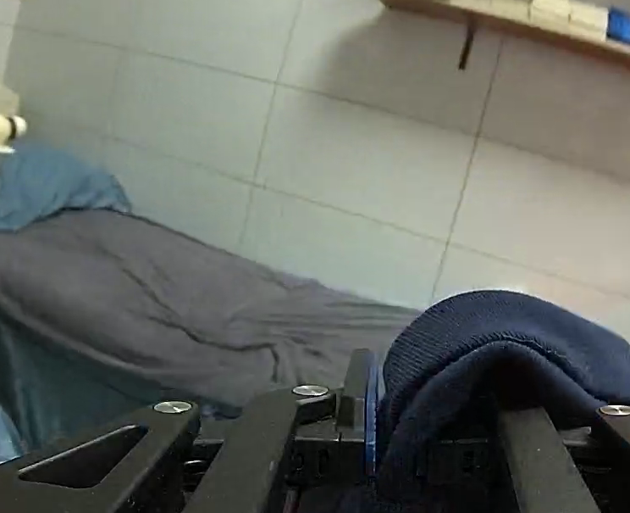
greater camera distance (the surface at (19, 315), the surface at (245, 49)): The surface at (245, 49)
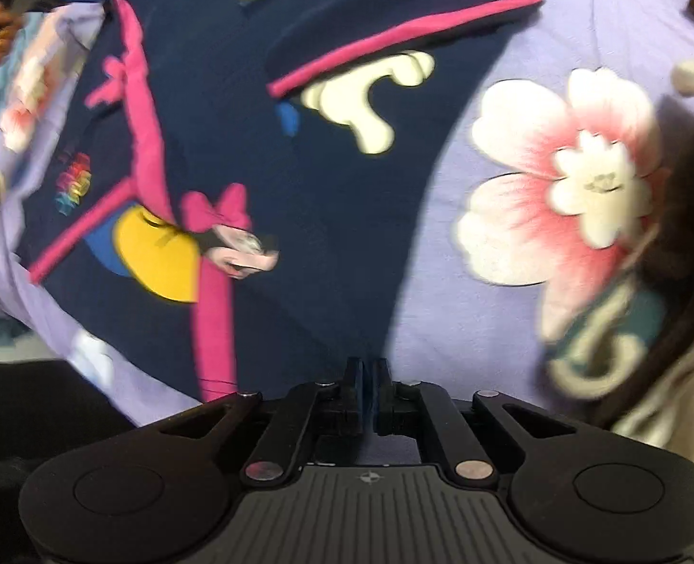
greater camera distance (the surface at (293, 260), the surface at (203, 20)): The surface at (203, 20)
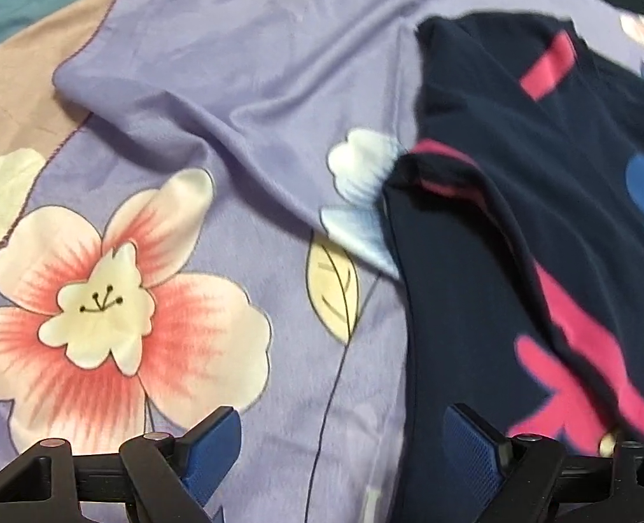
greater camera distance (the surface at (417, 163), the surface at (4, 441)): The surface at (417, 163)
